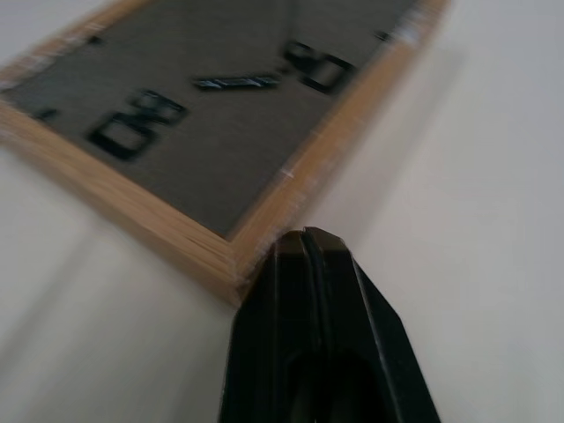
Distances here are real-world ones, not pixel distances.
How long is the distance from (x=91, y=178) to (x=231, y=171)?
4.1cm

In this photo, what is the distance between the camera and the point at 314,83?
0.119 metres

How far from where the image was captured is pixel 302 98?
0.379ft

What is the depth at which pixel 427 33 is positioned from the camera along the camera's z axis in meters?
0.139

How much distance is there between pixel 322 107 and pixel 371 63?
0.029 meters

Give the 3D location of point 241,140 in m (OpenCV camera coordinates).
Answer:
(-0.011, -0.022, 0.107)

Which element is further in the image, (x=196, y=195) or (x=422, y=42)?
(x=422, y=42)

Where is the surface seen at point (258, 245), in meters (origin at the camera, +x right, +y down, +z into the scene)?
(-0.005, 0.008, 0.087)

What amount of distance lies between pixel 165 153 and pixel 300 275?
6.0 cm

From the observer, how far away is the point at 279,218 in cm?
9.1

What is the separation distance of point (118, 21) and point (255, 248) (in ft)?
0.395

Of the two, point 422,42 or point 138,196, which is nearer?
point 138,196

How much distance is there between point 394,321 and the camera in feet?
0.210

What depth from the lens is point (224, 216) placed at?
0.091 m

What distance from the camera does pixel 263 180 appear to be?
0.321 ft

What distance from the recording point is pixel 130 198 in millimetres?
94

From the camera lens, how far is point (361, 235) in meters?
0.120

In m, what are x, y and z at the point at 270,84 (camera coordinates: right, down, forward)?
(-0.002, -0.044, 0.120)

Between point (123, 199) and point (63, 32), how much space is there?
0.303 ft

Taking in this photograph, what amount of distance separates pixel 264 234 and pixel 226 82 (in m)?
0.063
